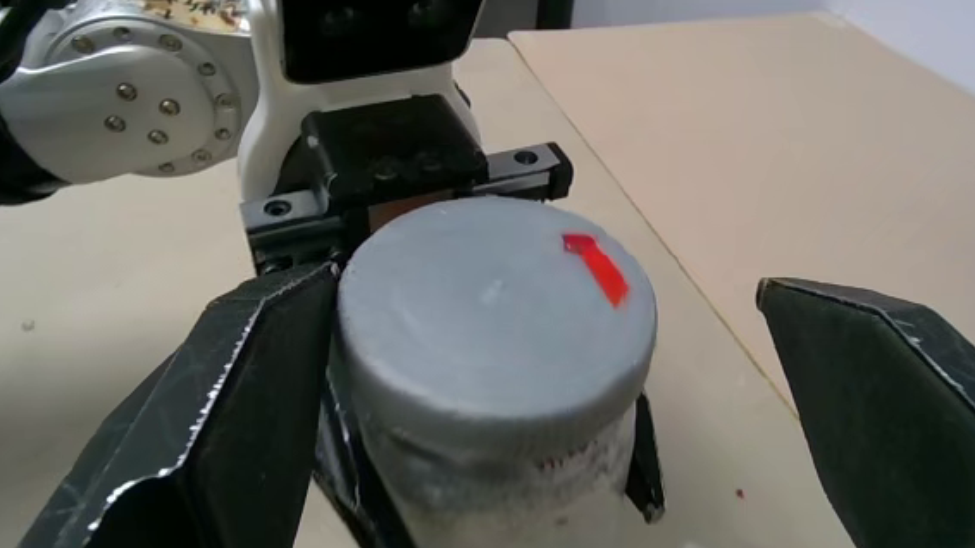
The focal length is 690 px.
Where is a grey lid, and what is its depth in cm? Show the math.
Location: (488, 347)
Endpoints: (340, 327), (655, 327)
Apparent span = 655 − 340 = 315 px
Physical span ≈ 4.4 cm
Depth = focal length × physical span ÷ apparent span = 690 × 4.4 ÷ 315 = 9.6 cm
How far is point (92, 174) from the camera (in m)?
0.215
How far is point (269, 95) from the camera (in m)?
0.144
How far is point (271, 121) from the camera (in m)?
0.149
